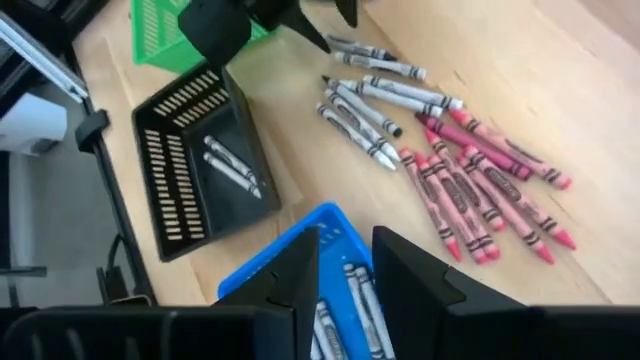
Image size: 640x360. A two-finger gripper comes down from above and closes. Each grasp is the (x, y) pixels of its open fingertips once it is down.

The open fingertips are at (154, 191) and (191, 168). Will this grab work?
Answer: Yes

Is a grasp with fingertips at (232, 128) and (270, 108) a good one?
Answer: Yes

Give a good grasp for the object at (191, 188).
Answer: [[237, 149], [278, 126]]

